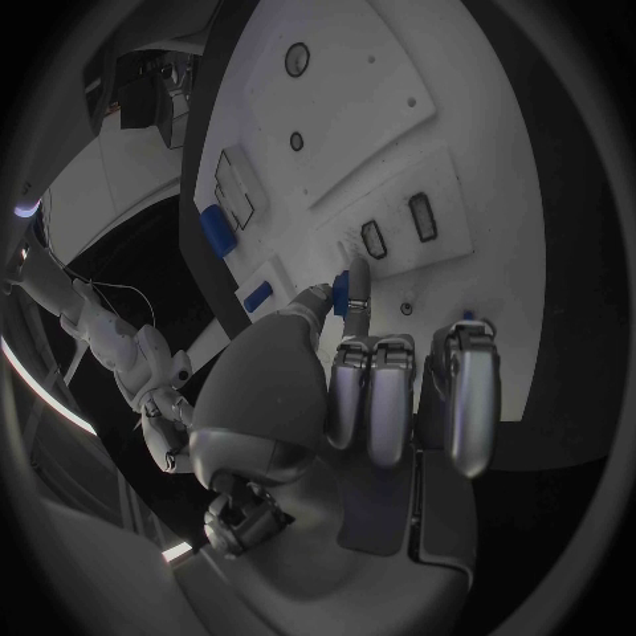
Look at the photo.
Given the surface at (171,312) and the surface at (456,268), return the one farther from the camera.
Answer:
The surface at (171,312)
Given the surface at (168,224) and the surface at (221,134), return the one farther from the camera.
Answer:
The surface at (168,224)
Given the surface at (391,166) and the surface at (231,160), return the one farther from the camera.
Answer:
The surface at (231,160)
